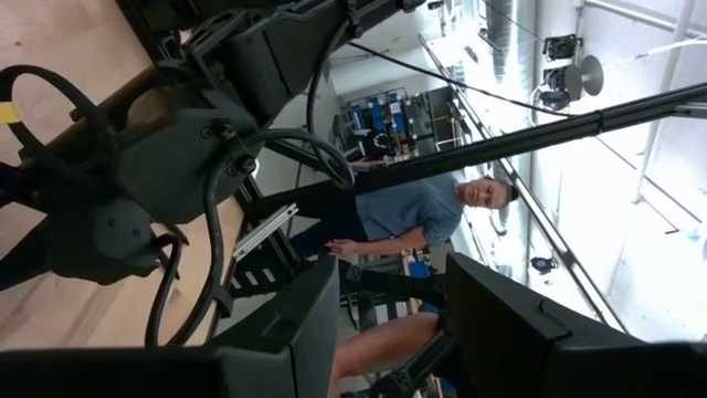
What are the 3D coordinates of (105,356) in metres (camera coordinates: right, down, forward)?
(-0.025, 0.015, 0.035)

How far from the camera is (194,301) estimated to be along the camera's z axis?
48.8 cm

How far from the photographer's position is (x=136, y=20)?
486mm

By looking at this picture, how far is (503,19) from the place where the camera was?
3.81m

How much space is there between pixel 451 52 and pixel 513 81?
1198 millimetres

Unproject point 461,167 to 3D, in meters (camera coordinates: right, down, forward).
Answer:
(0.192, -0.065, 0.655)

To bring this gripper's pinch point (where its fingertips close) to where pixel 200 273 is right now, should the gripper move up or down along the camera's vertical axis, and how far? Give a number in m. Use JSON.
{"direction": "down", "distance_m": 0.083}

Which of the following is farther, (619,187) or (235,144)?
(619,187)

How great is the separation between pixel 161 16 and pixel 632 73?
3287mm

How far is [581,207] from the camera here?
369.0cm

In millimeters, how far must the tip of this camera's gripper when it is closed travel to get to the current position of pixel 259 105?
192

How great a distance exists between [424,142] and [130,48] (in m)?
4.47

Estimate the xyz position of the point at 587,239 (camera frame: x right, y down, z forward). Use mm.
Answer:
(2409, 380, 3704)

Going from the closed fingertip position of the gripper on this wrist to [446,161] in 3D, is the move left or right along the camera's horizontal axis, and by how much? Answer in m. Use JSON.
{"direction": "right", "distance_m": 0.154}

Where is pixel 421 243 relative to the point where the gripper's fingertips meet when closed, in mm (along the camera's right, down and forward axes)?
(262, 152, 1390)

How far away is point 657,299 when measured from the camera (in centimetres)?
290.8

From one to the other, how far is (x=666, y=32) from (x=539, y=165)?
2.02 metres

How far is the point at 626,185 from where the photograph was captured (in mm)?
3022

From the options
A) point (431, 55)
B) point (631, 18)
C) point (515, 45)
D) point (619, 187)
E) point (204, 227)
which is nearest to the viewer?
point (204, 227)

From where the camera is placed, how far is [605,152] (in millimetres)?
3187

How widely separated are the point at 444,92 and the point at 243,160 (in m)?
4.89

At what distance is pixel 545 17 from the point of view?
3.59 m

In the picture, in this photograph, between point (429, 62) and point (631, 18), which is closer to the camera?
point (631, 18)

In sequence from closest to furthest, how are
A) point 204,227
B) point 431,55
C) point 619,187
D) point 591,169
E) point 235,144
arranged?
point 235,144, point 204,227, point 619,187, point 591,169, point 431,55

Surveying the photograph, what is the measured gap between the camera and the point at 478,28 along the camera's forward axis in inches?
169.10

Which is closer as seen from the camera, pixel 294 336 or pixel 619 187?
pixel 294 336

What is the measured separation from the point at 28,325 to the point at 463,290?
34.9 centimetres
